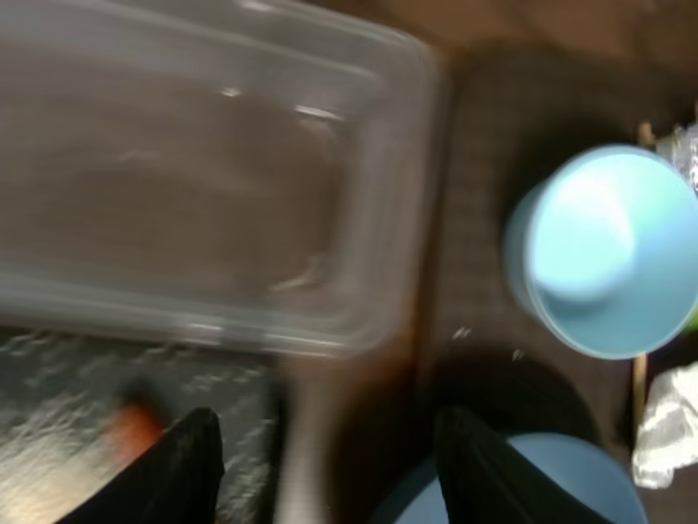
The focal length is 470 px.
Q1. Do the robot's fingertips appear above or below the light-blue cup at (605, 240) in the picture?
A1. Below.

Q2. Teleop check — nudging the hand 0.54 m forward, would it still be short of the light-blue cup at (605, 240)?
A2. Nope.

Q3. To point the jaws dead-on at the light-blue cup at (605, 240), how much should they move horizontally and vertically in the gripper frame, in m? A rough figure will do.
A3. 0.19 m to the right; 0.05 m down.

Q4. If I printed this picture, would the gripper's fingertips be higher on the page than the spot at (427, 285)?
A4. Nope.

